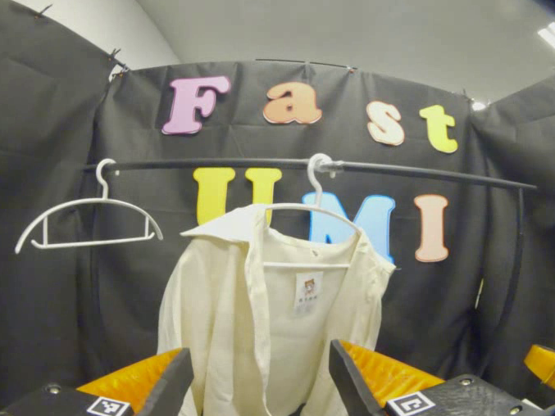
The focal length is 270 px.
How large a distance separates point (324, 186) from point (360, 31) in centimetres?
207.0

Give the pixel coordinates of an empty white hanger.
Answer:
[89, 219]

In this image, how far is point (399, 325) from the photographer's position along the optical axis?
1.077 m

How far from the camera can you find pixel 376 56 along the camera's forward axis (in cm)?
218.8

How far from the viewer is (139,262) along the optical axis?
0.994 metres

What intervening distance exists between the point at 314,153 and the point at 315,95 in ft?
1.131

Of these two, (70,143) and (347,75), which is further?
(347,75)

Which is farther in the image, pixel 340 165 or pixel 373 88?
pixel 373 88

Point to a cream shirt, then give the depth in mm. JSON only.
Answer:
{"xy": [225, 305], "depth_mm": 310}

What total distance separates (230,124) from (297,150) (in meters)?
0.322

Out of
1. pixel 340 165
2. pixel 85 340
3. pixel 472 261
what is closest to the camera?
pixel 340 165

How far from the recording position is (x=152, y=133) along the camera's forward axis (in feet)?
3.501

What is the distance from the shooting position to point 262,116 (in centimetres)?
110.6

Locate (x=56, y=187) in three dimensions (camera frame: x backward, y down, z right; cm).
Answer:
(-78.9, -10.9, -90.0)

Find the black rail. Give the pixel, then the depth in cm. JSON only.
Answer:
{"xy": [429, 173], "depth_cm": 44.8}

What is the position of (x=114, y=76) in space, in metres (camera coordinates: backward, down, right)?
(-1.068, -0.848, -0.874)

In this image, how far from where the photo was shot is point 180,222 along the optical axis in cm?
103.9

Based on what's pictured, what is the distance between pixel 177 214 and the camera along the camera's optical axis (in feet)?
3.411

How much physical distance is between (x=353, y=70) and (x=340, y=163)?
1.085 metres

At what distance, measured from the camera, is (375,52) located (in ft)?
6.973
